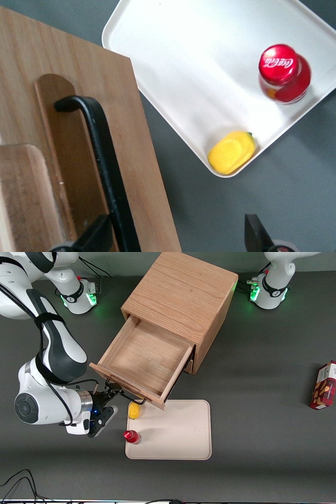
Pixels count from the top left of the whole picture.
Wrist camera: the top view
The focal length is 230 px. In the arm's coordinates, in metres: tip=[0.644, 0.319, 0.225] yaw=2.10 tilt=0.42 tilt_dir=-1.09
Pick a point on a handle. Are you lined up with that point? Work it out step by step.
Handle: at (108, 182)
Spot straight below the gripper: (239, 162)
Gap right in the picture ~ -0.030 m
Gap up in the picture ~ 0.030 m (measured parallel to the ground, though from here the point appears below the landing spot)
Picture right, in the arm's axes = (cos(yaw), sin(yaw)) = (cos(2.10), sin(2.10)) = (-0.505, 0.863)
Picture up, in the arm's axes = (-sin(yaw), cos(yaw)) = (-0.863, -0.505)
Move = gap right * picture right + gap up * picture up = -0.030 * (-0.505, 0.863) + 0.030 * (-0.863, -0.505) = (-0.011, -0.041) m
New position = tip + move = (0.644, 0.319) + (-0.011, -0.041) = (0.633, 0.278) m
Distance to move = sqrt((-0.011)**2 + (-0.041)**2) = 0.042 m
Lined up (within 0.02 m)? 0.042 >= 0.02, so no
